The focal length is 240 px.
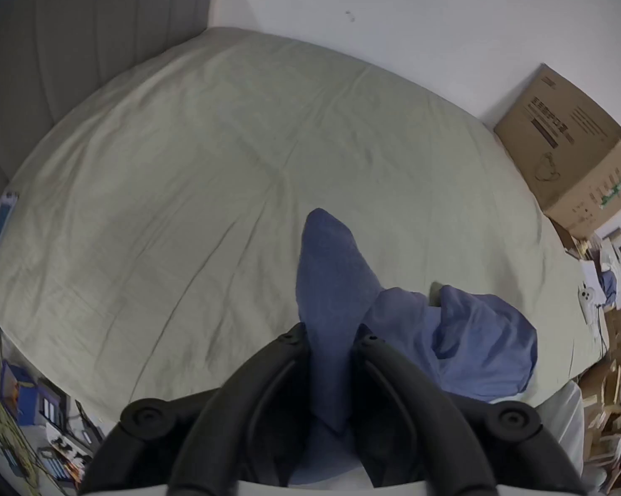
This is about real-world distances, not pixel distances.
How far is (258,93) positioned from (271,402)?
1.810ft

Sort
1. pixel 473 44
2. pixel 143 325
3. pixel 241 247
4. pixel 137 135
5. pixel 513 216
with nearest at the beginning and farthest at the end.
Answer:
pixel 143 325 → pixel 241 247 → pixel 137 135 → pixel 513 216 → pixel 473 44

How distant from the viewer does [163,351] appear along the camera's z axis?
201mm

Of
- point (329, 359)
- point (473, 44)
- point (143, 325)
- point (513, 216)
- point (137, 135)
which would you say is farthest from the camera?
point (473, 44)

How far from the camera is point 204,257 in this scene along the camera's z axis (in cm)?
26.0

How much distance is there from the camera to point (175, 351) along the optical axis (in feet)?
0.673

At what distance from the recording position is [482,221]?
16.99 inches

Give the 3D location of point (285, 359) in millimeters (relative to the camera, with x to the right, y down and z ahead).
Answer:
(-10, 41, 81)

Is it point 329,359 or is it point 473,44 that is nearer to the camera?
point 329,359

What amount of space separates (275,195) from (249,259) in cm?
10.4

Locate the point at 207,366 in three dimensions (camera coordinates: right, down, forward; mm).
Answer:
(-104, 119, 208)

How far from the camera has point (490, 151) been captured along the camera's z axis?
0.688 metres

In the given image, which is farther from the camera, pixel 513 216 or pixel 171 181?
pixel 513 216

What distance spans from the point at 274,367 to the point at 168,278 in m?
0.216

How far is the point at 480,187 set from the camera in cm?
50.4

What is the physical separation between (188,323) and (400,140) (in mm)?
542

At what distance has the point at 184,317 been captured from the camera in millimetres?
224

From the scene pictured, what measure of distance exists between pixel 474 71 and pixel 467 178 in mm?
741

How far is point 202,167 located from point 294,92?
32.2 centimetres

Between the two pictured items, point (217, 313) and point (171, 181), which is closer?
point (217, 313)

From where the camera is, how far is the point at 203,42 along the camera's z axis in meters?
0.565

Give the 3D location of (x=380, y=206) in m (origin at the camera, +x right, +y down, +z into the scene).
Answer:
(0.113, -0.065, 0.366)

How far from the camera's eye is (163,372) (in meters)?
0.191
